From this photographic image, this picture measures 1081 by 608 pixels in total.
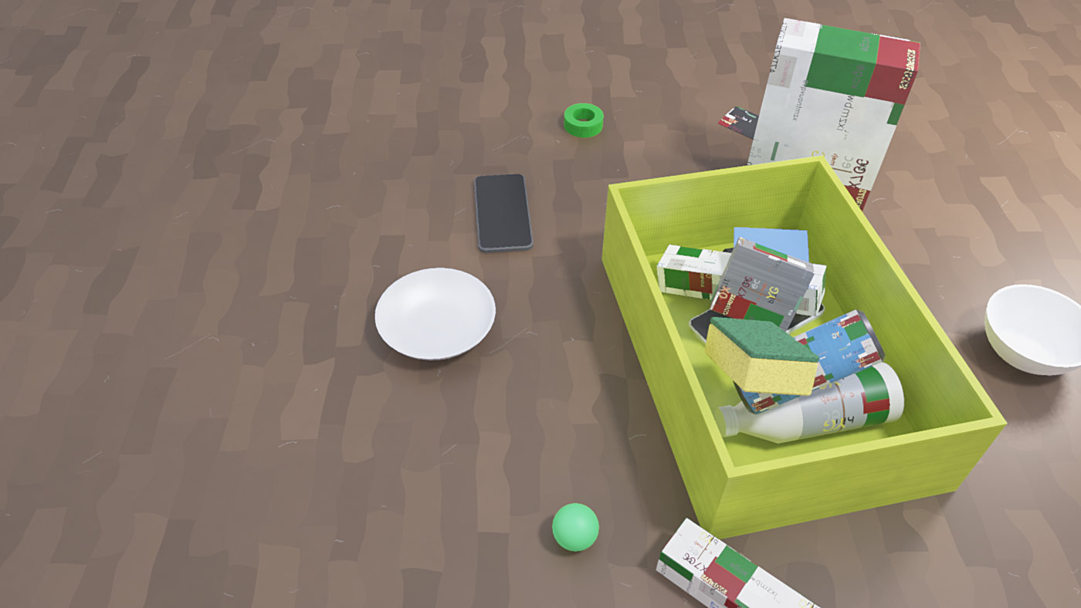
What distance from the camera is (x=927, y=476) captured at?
2.611 ft

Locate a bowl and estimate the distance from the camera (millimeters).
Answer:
(1035, 329), 967 millimeters

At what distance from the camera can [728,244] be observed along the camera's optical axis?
3.472ft

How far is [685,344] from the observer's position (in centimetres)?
95.3

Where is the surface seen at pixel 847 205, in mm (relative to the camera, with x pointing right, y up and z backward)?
(340, 109, -939)

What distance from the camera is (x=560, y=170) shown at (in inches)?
45.45

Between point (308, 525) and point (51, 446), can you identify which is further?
point (51, 446)

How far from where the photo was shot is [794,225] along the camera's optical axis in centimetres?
106.1

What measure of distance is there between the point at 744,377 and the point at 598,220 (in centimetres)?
39.6

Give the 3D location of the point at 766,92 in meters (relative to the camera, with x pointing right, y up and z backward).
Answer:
(0.272, 0.255, -1.023)

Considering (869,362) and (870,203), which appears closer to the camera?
(869,362)

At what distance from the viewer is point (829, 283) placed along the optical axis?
39.63 inches

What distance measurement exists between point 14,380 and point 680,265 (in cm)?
74.1

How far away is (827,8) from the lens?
144.3 centimetres

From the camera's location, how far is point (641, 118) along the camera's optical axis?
123.4cm

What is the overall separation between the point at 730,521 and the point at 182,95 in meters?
0.997

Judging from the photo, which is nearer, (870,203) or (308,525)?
(308,525)

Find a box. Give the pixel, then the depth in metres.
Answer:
[761, 285], 0.879 metres

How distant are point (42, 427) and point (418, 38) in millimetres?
808
